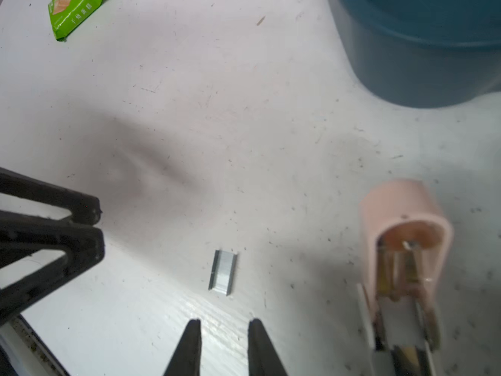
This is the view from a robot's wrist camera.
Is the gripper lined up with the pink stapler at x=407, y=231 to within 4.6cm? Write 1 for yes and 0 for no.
0
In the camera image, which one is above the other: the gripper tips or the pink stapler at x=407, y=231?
the pink stapler at x=407, y=231
